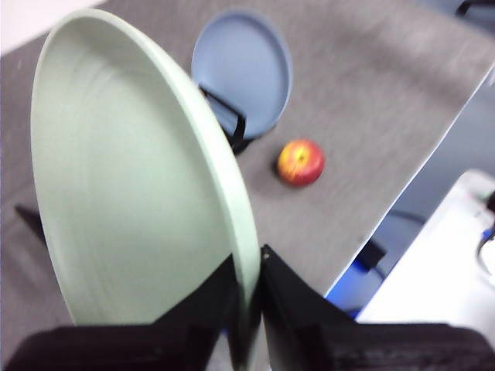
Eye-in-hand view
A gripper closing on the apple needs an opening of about 6.8 centimeters.
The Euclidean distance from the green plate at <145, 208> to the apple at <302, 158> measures 36.6 centimeters.
